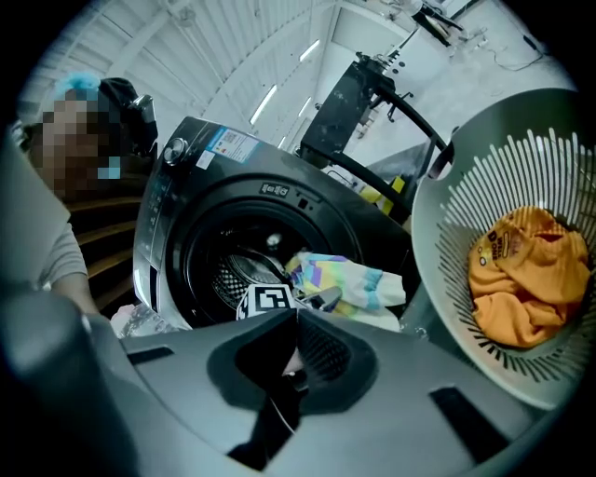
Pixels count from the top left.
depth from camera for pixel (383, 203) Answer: 586 millimetres, roughly.
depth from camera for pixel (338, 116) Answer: 401 millimetres, roughly.
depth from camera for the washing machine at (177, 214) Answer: 249 millimetres, roughly.
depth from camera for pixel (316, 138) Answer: 422 millimetres, roughly.
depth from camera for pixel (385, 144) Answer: 1821 millimetres, roughly.
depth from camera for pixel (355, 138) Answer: 3231 millimetres, roughly.
